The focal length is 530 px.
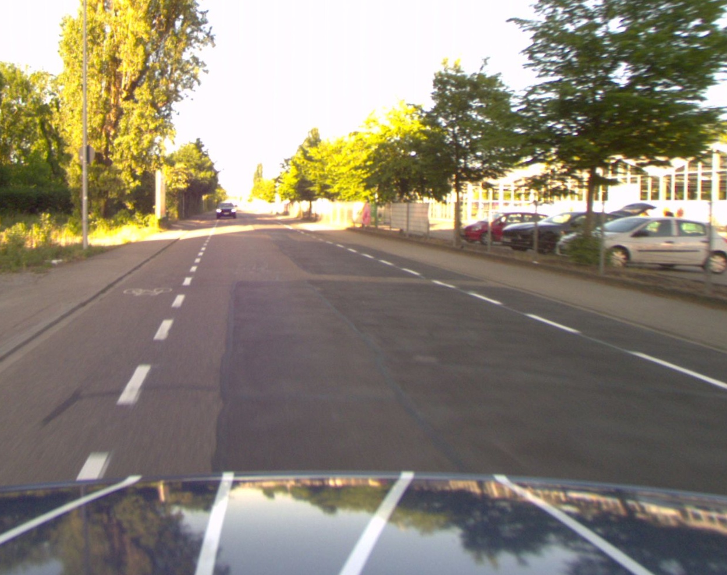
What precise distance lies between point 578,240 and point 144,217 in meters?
22.7

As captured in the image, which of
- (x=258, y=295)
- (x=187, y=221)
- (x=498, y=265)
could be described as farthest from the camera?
(x=187, y=221)

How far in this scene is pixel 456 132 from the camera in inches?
745

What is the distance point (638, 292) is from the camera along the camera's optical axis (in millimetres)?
12003

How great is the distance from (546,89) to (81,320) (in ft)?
38.6

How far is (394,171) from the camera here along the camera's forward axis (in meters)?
26.2

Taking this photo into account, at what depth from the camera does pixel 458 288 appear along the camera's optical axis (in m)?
12.1

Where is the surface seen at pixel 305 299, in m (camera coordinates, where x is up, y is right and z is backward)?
(-0.20, -1.07, -9.20)

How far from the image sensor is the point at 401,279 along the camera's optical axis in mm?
12647

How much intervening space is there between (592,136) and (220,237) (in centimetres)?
1752

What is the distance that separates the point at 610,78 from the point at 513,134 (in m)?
2.55

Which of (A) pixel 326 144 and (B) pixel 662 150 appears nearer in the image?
(B) pixel 662 150

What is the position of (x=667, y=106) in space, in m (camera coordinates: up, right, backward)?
(3.66, 5.77, -11.94)

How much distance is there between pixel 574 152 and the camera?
42.6 feet

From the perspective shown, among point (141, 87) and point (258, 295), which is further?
point (141, 87)

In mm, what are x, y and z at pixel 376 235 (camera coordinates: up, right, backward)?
(2835, 431, -29270)

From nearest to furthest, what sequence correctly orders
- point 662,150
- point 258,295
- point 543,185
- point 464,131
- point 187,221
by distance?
point 258,295 → point 662,150 → point 543,185 → point 464,131 → point 187,221

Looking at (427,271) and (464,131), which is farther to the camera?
(464,131)

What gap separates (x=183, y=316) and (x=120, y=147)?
22.4 meters

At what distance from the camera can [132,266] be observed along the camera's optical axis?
1312 centimetres

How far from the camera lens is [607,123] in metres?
12.2

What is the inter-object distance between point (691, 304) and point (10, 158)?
74209 millimetres

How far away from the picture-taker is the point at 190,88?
93.9ft
